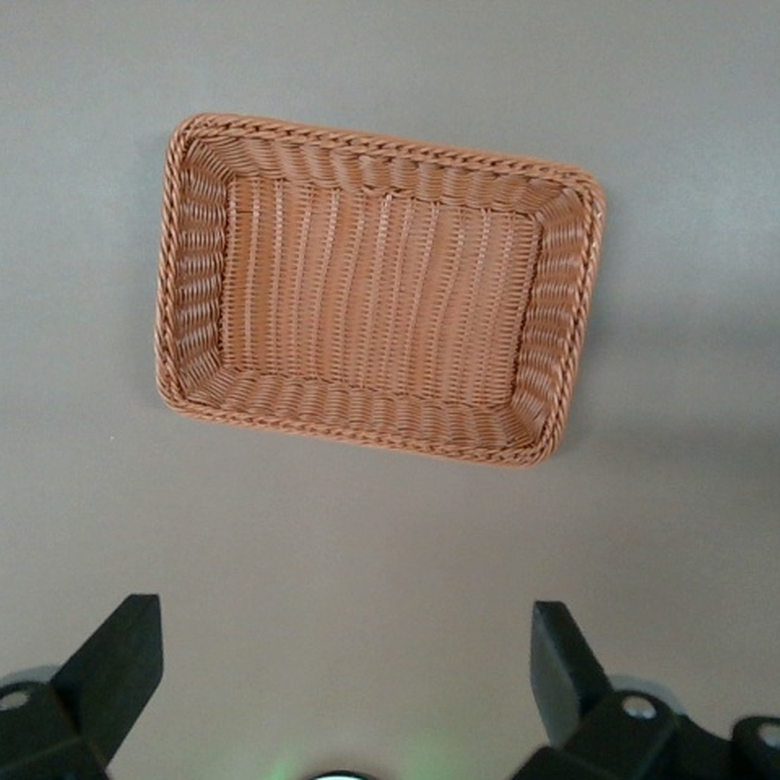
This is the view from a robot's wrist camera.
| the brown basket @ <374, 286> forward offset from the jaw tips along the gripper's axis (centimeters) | 40.4 |
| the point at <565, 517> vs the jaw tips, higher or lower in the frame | higher |
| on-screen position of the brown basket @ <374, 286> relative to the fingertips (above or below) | above |
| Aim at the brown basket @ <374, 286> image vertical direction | up |
